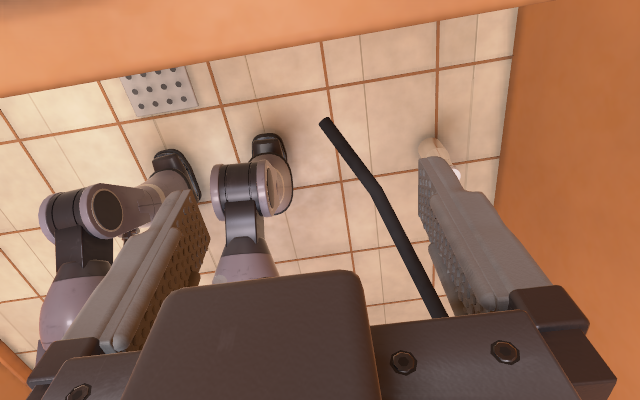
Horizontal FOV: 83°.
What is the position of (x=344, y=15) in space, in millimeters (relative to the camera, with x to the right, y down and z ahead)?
(12, -93, 183)

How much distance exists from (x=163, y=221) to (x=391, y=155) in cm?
103.0

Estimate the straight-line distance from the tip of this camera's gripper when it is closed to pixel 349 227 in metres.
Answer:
1.11

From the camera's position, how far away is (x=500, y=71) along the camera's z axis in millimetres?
989

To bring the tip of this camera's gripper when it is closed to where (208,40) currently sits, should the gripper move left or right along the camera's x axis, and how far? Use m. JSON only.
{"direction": "left", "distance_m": 0.052}

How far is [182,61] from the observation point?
19.4cm

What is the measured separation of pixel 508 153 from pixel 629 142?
1.452 ft

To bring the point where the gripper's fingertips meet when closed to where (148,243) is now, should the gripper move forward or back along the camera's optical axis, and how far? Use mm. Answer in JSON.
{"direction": "back", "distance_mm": 36}

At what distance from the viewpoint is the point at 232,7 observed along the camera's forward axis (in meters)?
0.18

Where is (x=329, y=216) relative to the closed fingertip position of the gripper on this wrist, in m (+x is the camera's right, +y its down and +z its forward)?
(0.038, 0.056, 1.073)

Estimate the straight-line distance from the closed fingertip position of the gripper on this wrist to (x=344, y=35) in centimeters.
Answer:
9.5

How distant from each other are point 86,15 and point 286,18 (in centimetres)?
9.9

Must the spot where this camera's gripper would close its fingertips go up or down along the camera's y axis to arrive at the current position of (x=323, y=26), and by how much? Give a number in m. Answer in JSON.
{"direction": "up", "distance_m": 0.089}

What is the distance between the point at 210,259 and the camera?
4.317ft

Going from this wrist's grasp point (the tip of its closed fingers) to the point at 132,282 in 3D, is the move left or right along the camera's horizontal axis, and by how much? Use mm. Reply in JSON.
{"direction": "left", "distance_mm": 51}

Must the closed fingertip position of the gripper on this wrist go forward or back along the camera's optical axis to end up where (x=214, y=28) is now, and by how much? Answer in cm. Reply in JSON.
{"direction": "forward", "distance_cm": 2.6}

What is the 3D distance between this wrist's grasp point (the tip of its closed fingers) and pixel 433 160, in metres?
0.06

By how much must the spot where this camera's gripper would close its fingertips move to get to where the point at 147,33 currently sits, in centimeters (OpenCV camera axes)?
(-8.3, -8.5, 2.6)

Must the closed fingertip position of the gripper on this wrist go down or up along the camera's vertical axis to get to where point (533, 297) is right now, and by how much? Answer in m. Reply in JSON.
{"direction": "down", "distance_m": 0.022}

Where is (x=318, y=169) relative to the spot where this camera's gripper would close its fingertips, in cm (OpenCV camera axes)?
(0.1, -9.6, 97.4)
